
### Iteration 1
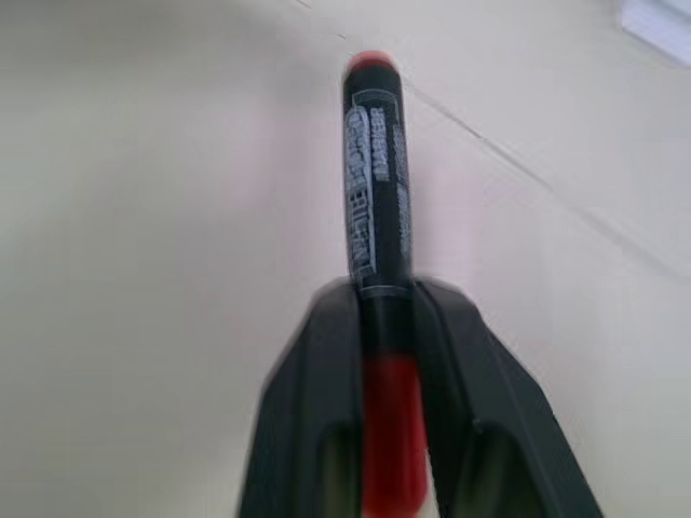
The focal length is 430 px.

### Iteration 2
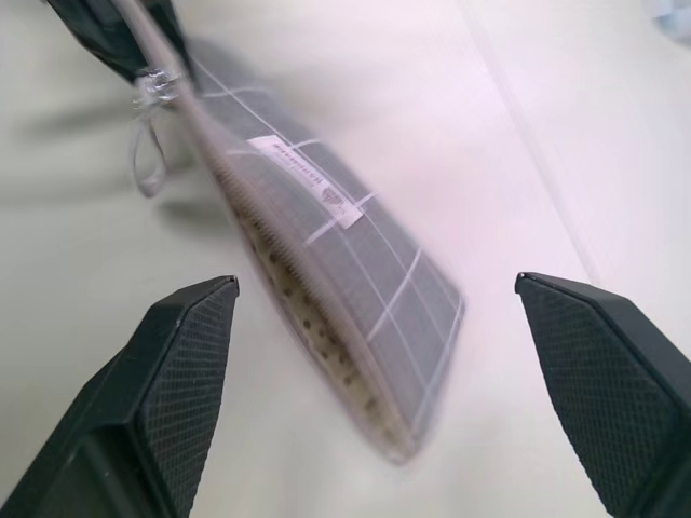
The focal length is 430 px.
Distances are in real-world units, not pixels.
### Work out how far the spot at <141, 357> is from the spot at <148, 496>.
20 millimetres

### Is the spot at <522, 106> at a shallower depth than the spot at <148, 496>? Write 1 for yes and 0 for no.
0

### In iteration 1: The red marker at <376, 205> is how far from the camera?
98 millimetres

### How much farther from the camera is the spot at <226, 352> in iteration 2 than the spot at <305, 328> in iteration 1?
22 millimetres

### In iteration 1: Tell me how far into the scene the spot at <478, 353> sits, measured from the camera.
66 millimetres

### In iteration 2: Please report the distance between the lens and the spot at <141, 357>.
65 millimetres

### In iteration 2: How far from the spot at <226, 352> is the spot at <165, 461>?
34 millimetres

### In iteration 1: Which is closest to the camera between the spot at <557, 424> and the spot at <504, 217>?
The spot at <557, 424>

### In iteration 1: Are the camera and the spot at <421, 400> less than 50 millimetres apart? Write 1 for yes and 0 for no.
0

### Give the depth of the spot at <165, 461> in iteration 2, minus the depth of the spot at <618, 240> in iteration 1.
-134 millimetres

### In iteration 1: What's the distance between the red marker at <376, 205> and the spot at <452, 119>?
133 millimetres

